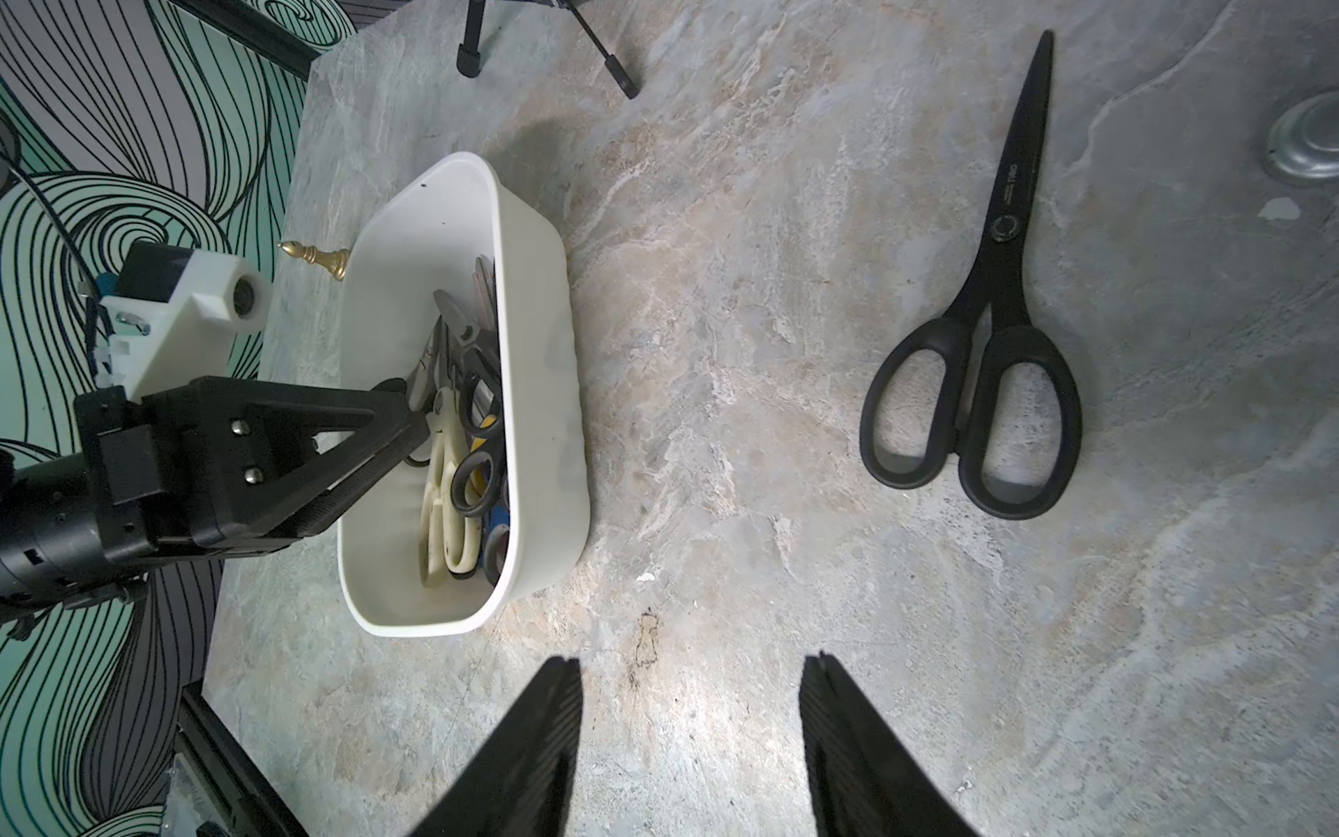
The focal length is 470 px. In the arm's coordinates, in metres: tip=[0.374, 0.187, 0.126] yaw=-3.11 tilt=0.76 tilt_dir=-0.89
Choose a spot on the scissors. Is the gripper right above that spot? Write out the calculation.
Scissors: at (992, 289)
Spot straight below the gripper: (828, 570)
Gap right in the image ≈ 0.065 m
Gap up in the image ≈ 0.104 m
Image right, in the arm's axes = (cos(yaw), sin(yaw)) = (cos(-3.11), sin(-3.11)) = (-1.000, -0.032)
Image up, in the arm's axes = (-sin(yaw), cos(yaw)) = (0.032, -1.000)
Move = gap right * image right + gap up * image up = 0.065 * (-1.000, -0.032) + 0.104 * (0.032, -1.000) = (-0.062, -0.106) m
New position = tip + move = (0.374, 0.187) + (-0.062, -0.106) = (0.312, 0.081) m
Length of the move = sqrt((-0.062)^2 + (-0.106)^2) = 0.123 m
Lined up (within 0.02 m)? 0.123 >= 0.02, so no
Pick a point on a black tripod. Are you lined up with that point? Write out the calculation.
Black tripod: at (467, 56)
Spot straight below the gripper: (828, 570)
Gap right in the image ≈ -0.261 m
Gap up in the image ≈ 0.335 m
Image right, in the arm's axes = (cos(yaw), sin(yaw)) = (cos(-3.11), sin(-3.11)) = (-1.000, -0.032)
Image up, in the arm's axes = (-sin(yaw), cos(yaw)) = (0.032, -1.000)
Move = gap right * image right + gap up * image up = -0.261 * (-1.000, -0.032) + 0.335 * (0.032, -1.000) = (0.272, -0.327) m
New position = tip + move = (0.374, 0.187) + (0.272, -0.327) = (0.646, -0.140) m
Length of the move = sqrt(0.272^2 + (-0.327)^2) = 0.425 m
Lined up (within 0.02 m)? 0.425 >= 0.02, so no
